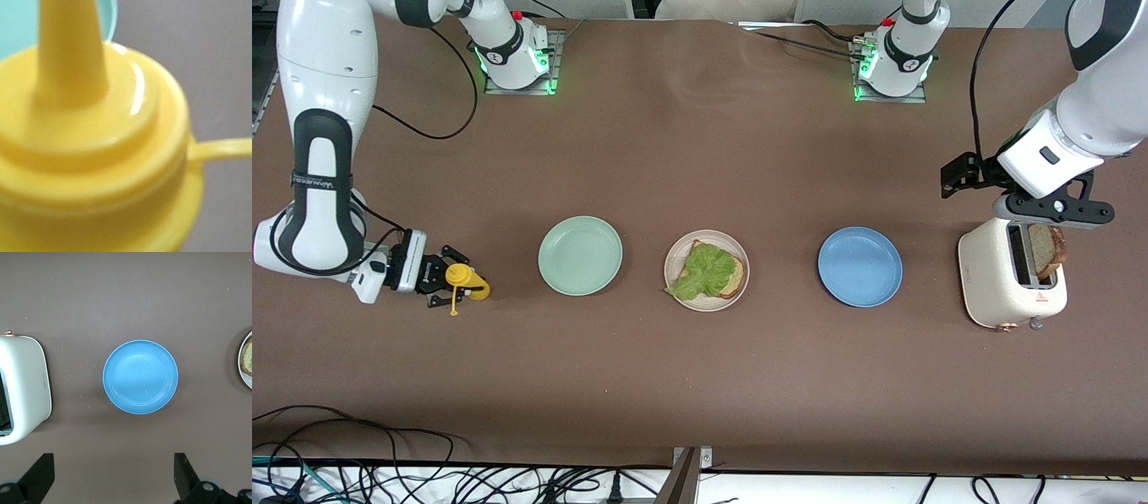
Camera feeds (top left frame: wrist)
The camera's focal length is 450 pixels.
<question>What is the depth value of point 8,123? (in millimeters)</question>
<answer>approximately 71 millimeters</answer>
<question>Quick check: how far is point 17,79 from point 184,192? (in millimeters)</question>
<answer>approximately 37 millimeters</answer>
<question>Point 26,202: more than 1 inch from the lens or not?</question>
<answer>yes</answer>
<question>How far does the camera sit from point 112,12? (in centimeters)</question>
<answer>approximately 30.9 centimeters</answer>
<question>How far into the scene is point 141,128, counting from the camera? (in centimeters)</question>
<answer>approximately 7.2 centimeters</answer>
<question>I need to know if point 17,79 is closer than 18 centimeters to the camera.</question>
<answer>yes</answer>
